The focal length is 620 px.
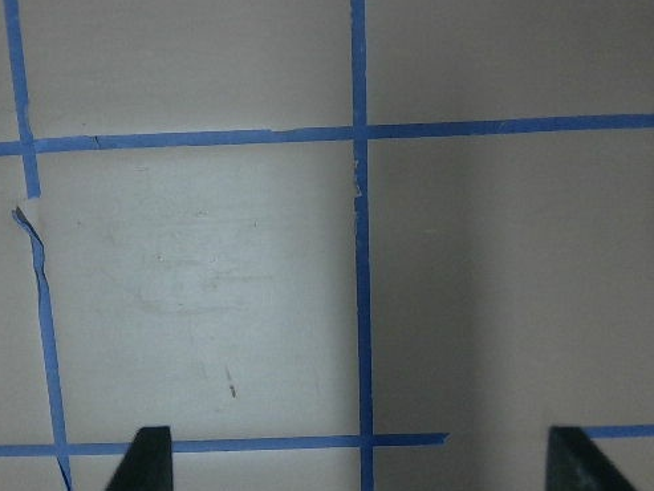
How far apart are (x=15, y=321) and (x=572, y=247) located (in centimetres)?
42.6

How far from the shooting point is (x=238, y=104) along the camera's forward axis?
43.7 cm

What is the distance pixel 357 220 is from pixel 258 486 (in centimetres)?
22.9

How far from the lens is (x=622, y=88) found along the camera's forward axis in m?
0.441

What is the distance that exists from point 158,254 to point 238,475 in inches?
7.48

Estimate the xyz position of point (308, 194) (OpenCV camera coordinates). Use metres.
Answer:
(-0.014, -0.038, 0.452)

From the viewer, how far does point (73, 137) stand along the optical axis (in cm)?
44.0

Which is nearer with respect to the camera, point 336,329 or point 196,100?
point 196,100

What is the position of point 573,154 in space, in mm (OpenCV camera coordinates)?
(179, -66, 450)

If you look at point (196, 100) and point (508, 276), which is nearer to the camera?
point (196, 100)

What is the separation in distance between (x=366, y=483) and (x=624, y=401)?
0.211 metres

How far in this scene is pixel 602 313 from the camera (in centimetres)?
47.6

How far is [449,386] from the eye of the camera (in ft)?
1.594

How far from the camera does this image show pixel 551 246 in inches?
18.27

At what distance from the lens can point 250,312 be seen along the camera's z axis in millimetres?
470

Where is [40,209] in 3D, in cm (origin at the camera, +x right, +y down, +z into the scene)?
(-21.3, -2.7, 45.0)

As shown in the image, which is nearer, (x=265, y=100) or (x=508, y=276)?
(x=265, y=100)

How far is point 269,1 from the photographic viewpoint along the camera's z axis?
0.422 meters

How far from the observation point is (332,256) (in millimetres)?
462

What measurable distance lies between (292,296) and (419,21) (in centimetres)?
22.0

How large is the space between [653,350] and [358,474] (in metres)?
0.247
